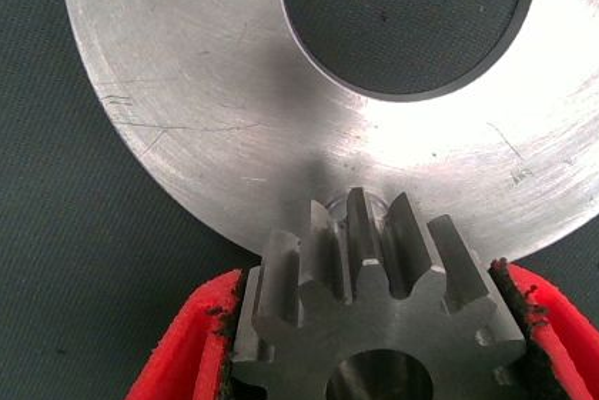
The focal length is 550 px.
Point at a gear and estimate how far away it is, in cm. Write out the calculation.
Location: (380, 342)
Edges: (237, 336), (521, 336)
Size in pixels = 521 - 237 = 284 px
Real size: about 3.9 cm
Depth = focal length * real size / size in pixels = 550 * 3.9 / 284 = 7.6 cm
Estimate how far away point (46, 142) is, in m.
0.12
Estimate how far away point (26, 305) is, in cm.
13.8
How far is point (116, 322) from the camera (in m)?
0.14
